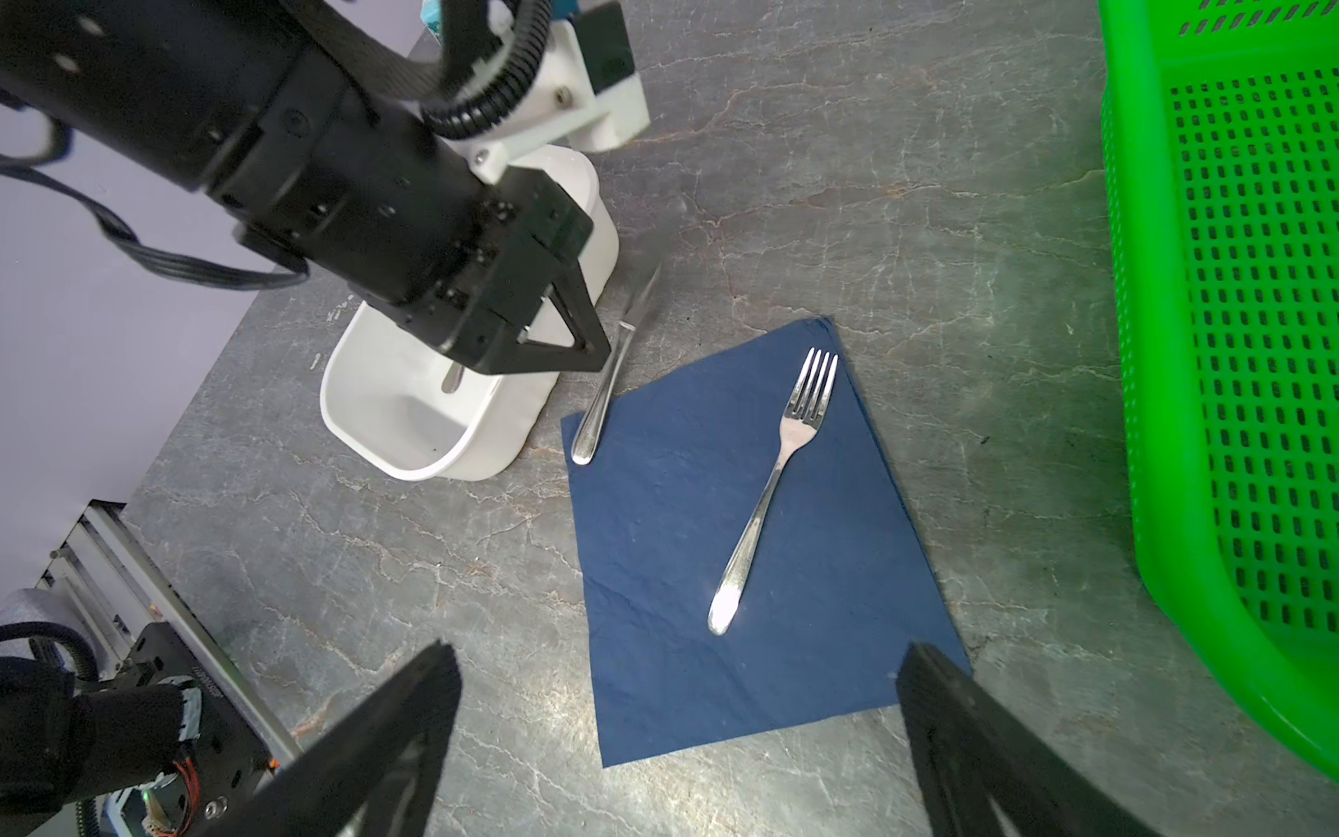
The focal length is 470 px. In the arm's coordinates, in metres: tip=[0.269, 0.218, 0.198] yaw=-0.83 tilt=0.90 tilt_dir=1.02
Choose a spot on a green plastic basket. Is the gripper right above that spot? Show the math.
Green plastic basket: pixel (1220, 129)
Where the gripper would land: (784, 629)
Offset right in the picture: about 0.263 m
Offset up in the picture: about 0.238 m
Picture right, in the arm's axes = (cos(yaw), sin(yaw)) = (cos(-0.83), sin(-0.83)) = (0.675, -0.738)
Picture up, in the arm's axes = (-sin(yaw), cos(yaw)) = (0.738, 0.675)
Move = offset right * picture right + offset up * picture up = 0.263 * (0.675, -0.738) + 0.238 * (0.738, 0.675) = (0.353, -0.033) m
New position = tip + move = (0.269, 0.218) + (0.353, -0.033) = (0.622, 0.185) m
Length of the move = sqrt(0.353^2 + (-0.033)^2) = 0.355 m
Lined up (within 0.02 m)? 0.355 >= 0.02, so no
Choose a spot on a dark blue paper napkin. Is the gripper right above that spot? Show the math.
Dark blue paper napkin: pixel (844, 597)
Where the gripper would land: (784, 629)
Offset right in the picture: about 0.033 m
Offset up in the picture: about 0.014 m
Picture right, in the arm's axes = (cos(yaw), sin(yaw)) = (cos(-0.83), sin(-0.83)) = (0.675, -0.738)
Picture up, in the arm's axes = (-sin(yaw), cos(yaw)) = (0.738, 0.675)
Move = offset right * picture right + offset up * picture up = 0.033 * (0.675, -0.738) + 0.014 * (0.738, 0.675) = (0.033, -0.015) m
New position = tip + move = (0.269, 0.218) + (0.033, -0.015) = (0.302, 0.203) m
Length of the move = sqrt(0.033^2 + (-0.015)^2) = 0.036 m
Lined up (within 0.02 m)? 0.036 >= 0.02, so no
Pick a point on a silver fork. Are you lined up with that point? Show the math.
Silver fork: pixel (806, 408)
Where the gripper would land: (784, 629)
Offset right in the picture: about 0.025 m
Offset up in the picture: about 0.116 m
Picture right, in the arm's axes = (cos(yaw), sin(yaw)) = (cos(-0.83), sin(-0.83)) = (0.675, -0.738)
Picture up, in the arm's axes = (-sin(yaw), cos(yaw)) = (0.738, 0.675)
Move = offset right * picture right + offset up * picture up = 0.025 * (0.675, -0.738) + 0.116 * (0.738, 0.675) = (0.102, 0.060) m
New position = tip + move = (0.269, 0.218) + (0.102, 0.060) = (0.371, 0.278) m
Length of the move = sqrt(0.102^2 + 0.060^2) = 0.118 m
Lined up (within 0.02 m)? 0.118 >= 0.02, so no
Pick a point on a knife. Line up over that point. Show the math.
Knife: pixel (657, 242)
Where the gripper would land: (784, 629)
Offset right in the picture: about -0.074 m
Offset up in the picture: about 0.263 m
Picture right, in the arm's axes = (cos(yaw), sin(yaw)) = (cos(-0.83), sin(-0.83)) = (0.675, -0.738)
Picture up, in the arm's axes = (-sin(yaw), cos(yaw)) = (0.738, 0.675)
Move = offset right * picture right + offset up * picture up = -0.074 * (0.675, -0.738) + 0.263 * (0.738, 0.675) = (0.144, 0.232) m
New position = tip + move = (0.269, 0.218) + (0.144, 0.232) = (0.413, 0.450) m
Length of the move = sqrt(0.144^2 + 0.232^2) = 0.273 m
Lined up already (within 0.02 m)? 0.273 >= 0.02, so no
